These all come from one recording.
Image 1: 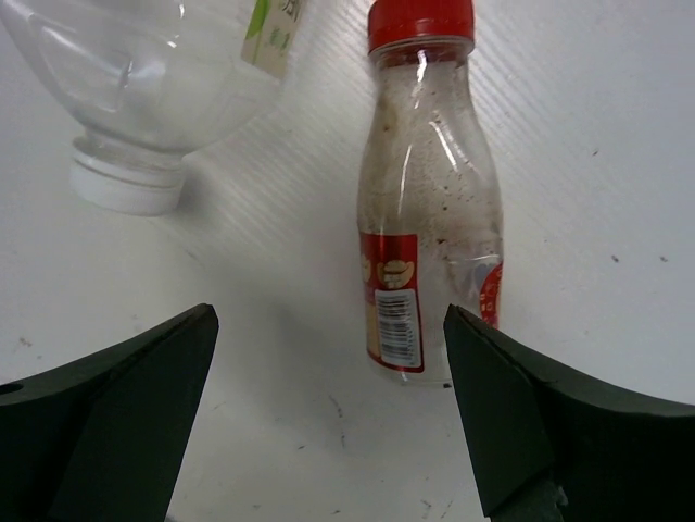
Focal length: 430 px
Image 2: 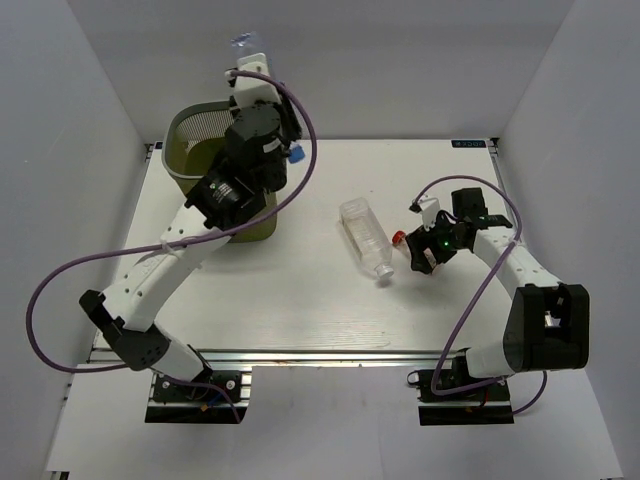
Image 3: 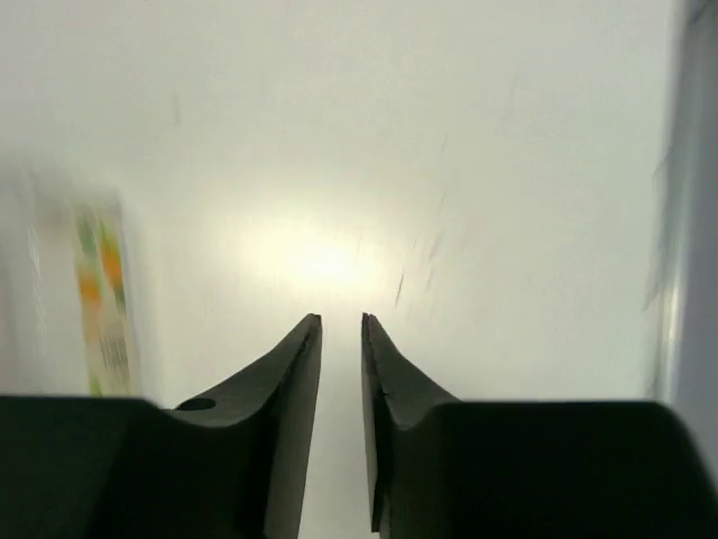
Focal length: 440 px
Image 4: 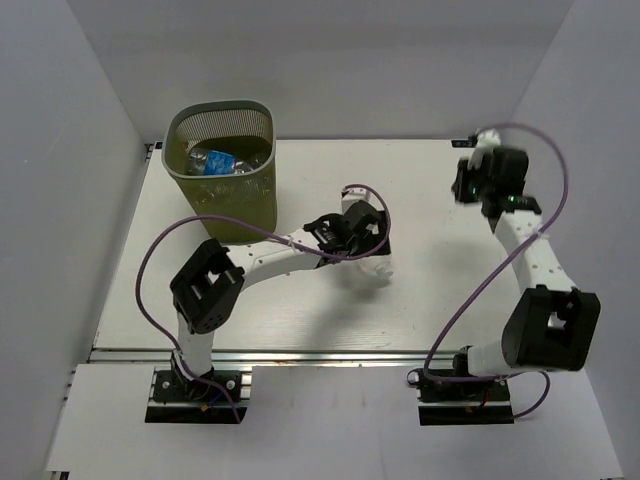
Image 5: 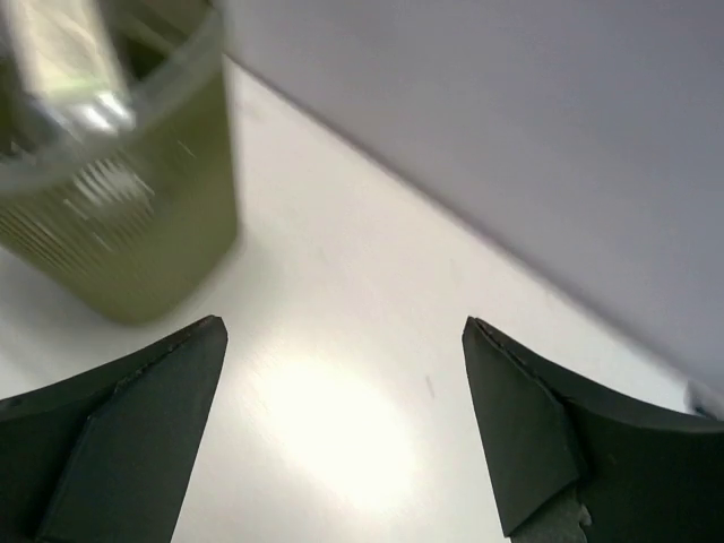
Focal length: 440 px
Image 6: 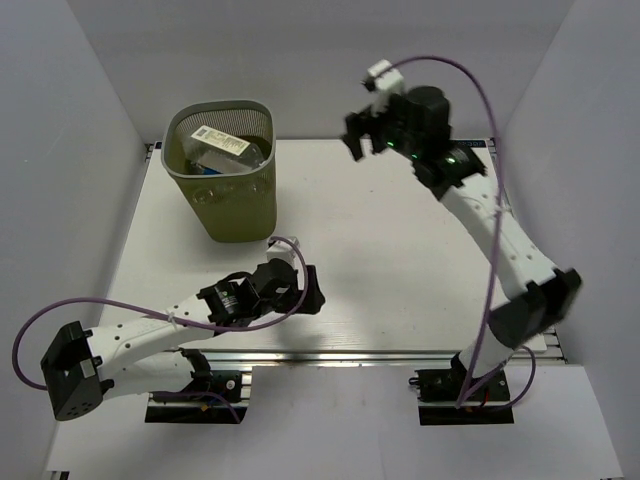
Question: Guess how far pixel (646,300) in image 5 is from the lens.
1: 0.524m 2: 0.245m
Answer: 1: 0.524m

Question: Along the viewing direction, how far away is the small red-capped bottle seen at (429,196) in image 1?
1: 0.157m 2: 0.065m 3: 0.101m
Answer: 1: 0.157m

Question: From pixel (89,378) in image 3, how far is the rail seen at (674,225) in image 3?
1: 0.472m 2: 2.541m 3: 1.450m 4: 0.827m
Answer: 1: 0.472m

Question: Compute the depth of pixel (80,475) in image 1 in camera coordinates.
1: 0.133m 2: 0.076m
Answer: 2: 0.076m

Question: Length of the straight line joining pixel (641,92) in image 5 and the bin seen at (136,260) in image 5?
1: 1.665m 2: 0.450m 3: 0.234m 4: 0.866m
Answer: 2: 0.450m

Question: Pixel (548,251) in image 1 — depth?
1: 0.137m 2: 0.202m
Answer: 2: 0.202m

